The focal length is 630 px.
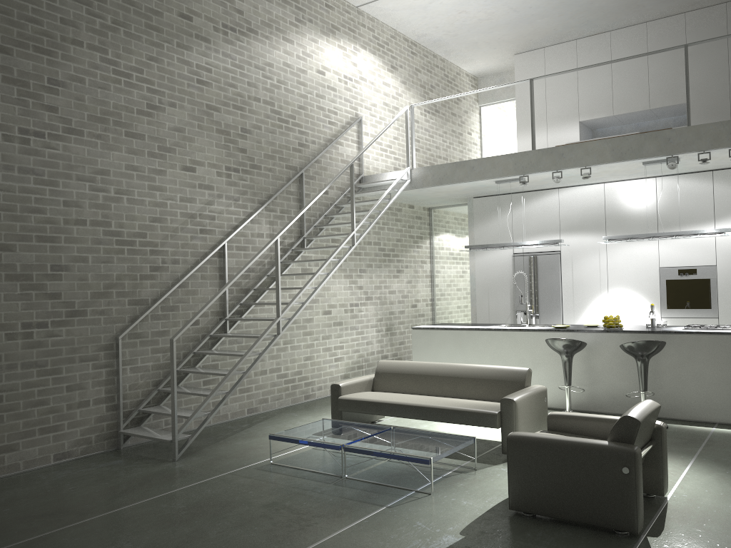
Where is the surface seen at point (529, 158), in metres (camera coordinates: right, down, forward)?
(2.16, -1.52, 8.35)

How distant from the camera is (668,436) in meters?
6.26

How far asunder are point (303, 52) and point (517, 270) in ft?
15.1

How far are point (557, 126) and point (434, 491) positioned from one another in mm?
8834

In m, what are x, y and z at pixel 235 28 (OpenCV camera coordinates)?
(-1.61, -3.05, 7.88)

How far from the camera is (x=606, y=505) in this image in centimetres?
388

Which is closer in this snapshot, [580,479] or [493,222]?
[580,479]

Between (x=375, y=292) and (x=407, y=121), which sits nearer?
(x=407, y=121)

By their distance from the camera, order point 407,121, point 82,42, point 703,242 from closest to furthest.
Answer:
point 82,42 → point 703,242 → point 407,121

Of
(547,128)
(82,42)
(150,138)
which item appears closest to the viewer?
(82,42)

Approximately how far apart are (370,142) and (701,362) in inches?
190

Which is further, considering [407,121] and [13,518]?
[407,121]

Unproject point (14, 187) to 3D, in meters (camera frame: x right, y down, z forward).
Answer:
(-3.12, -0.77, 5.62)

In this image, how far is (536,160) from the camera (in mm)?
8295

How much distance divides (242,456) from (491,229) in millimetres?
5905

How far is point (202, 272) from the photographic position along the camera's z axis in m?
7.31

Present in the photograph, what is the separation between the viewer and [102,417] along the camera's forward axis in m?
6.23

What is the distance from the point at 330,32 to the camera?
9432mm

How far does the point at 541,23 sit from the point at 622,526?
9238 millimetres

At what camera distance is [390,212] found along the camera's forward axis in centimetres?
1060

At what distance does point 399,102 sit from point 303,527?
328 inches

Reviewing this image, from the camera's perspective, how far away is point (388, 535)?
3.95 metres

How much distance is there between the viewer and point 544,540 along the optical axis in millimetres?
3808
